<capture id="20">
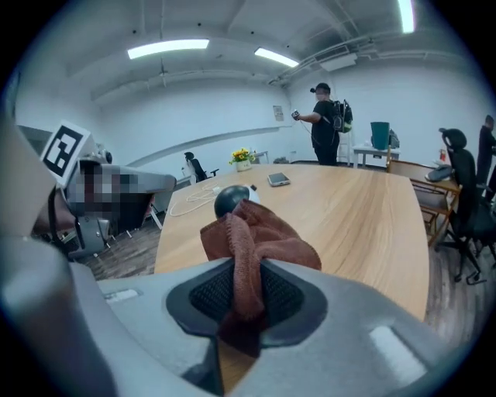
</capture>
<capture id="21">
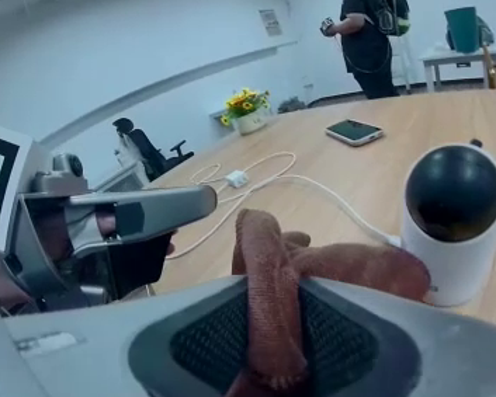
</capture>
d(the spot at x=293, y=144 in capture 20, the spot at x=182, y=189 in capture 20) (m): 4.5
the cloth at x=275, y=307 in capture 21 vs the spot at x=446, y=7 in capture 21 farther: spot at x=446, y=7 in capture 21
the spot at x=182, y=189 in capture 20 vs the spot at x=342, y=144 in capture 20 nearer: spot at x=182, y=189 in capture 20
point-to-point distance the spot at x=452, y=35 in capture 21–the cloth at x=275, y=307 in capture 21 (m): 1.8
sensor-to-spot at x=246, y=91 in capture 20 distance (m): 2.7
